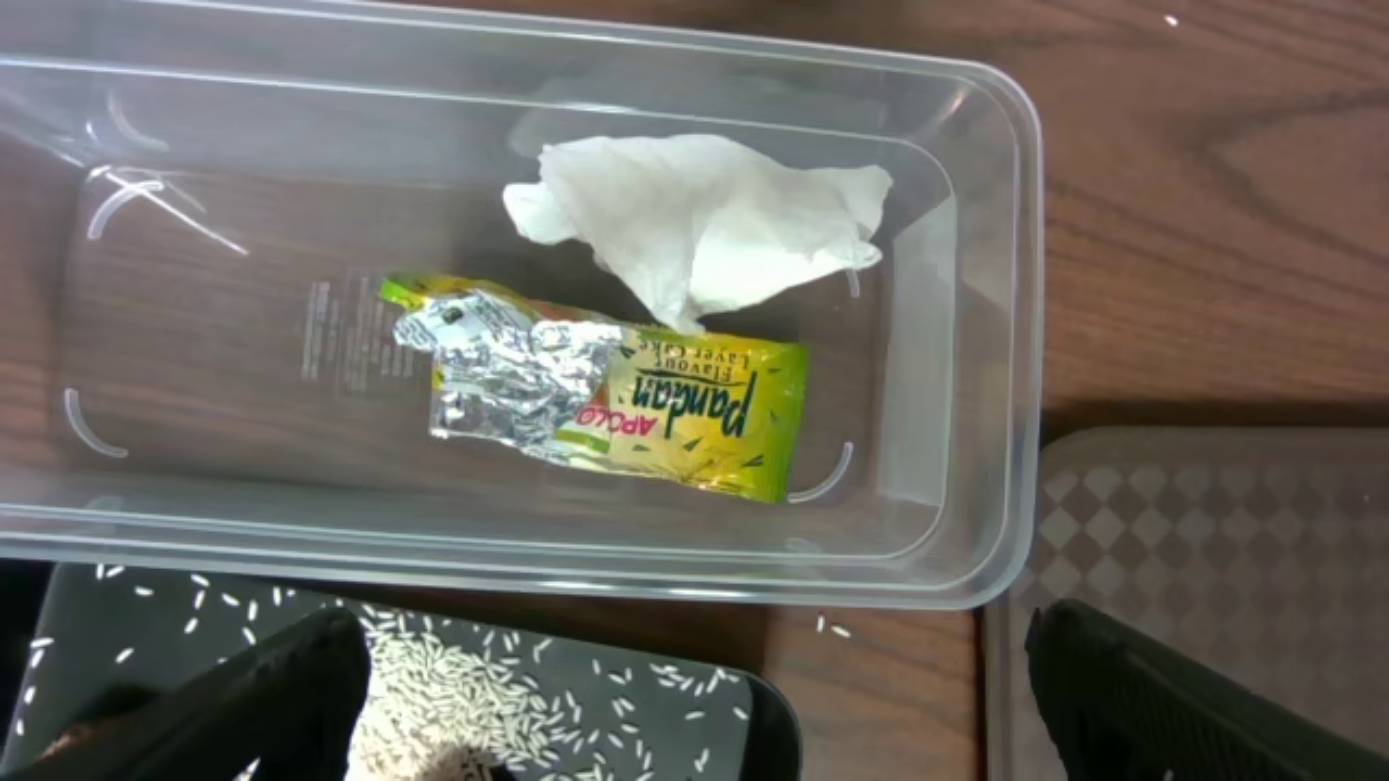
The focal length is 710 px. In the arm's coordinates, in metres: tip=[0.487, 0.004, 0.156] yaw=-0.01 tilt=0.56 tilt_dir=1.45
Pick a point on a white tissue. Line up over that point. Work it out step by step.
White tissue: pixel (717, 226)
Going straight down, the gripper lands at: (676, 569)
Error right in the picture ≈ 0.012 m
Error up in the picture ≈ 0.093 m
Picture right, in the arm's axes = (cos(yaw), sin(yaw)) = (cos(-0.01), sin(-0.01)) = (1.000, -0.010)
Picture up, in the arm's axes = (-sin(yaw), cos(yaw)) = (0.010, 1.000)
Move = error right · picture right + error up · picture up = 0.012 · (1.000, -0.010) + 0.093 · (0.010, 1.000) = (0.013, 0.093) m
Target = tip + move = (0.487, 0.004) + (0.013, 0.093) = (0.500, 0.097) m
Distance to move = √(0.013² + 0.093²) = 0.094 m
Lined up to begin with (within 0.02 m)? 0.094 ≥ 0.02, so no
